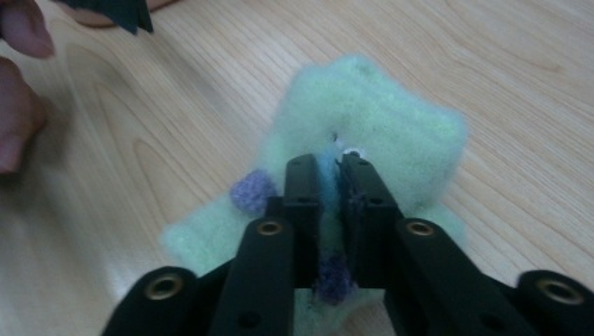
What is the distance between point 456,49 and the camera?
7.50 inches

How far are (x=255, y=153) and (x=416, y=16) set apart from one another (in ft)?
0.486

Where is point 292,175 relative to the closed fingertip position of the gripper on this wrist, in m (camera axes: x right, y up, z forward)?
(-0.010, 0.006, -0.028)

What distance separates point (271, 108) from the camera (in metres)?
0.166

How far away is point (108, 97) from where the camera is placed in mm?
166

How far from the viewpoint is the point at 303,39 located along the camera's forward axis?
190 millimetres

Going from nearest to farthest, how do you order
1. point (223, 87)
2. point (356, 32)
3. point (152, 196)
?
point (152, 196) < point (223, 87) < point (356, 32)

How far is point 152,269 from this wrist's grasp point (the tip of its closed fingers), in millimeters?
78

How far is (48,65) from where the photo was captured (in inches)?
6.91

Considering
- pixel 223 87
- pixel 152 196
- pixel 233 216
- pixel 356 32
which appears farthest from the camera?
pixel 356 32

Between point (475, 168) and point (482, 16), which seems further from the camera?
point (482, 16)

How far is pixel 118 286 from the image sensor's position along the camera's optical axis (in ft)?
0.404

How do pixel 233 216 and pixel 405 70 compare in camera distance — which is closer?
pixel 233 216

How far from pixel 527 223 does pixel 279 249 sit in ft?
0.447

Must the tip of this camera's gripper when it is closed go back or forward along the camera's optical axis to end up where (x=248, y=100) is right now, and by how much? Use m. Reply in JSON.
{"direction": "forward", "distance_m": 0.056}

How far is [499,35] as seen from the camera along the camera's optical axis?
0.197m

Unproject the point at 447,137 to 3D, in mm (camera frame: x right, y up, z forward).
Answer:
(47, 10, 94)

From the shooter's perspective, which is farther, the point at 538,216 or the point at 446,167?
the point at 538,216

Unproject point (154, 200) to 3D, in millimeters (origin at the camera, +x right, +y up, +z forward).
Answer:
(-65, -15, 140)

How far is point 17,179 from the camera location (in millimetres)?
142

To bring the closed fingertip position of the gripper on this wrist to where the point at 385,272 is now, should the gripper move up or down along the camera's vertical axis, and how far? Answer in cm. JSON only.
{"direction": "down", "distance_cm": 1.7}

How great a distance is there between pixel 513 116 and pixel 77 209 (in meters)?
0.227

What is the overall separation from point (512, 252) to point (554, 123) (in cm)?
8.4

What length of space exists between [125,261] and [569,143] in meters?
0.227

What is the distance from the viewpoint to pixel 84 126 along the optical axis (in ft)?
0.515

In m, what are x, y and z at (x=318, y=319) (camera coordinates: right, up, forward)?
(0.007, -0.043, 0.086)
